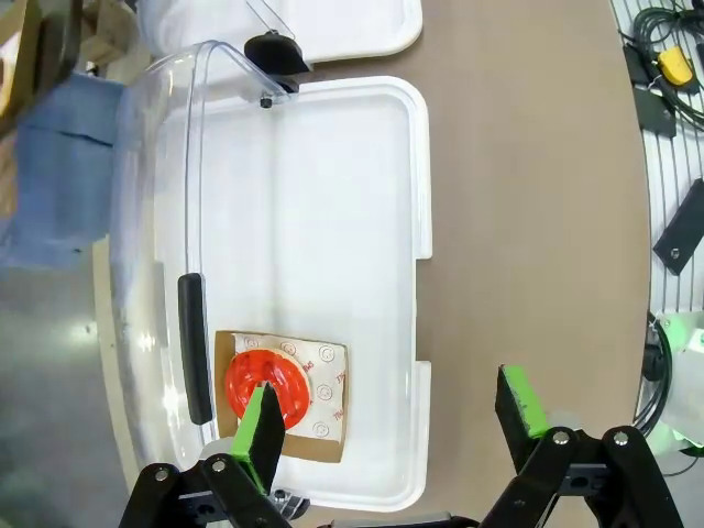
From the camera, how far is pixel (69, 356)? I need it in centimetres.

152.7 centimetres

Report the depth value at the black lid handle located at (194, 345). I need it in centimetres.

22.0 centimetres

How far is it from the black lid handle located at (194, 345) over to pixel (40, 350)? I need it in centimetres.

207.2 centimetres

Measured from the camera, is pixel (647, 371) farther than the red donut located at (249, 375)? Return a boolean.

True

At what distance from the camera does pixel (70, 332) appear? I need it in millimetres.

1507 millimetres

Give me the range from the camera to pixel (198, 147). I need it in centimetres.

22.8 centimetres

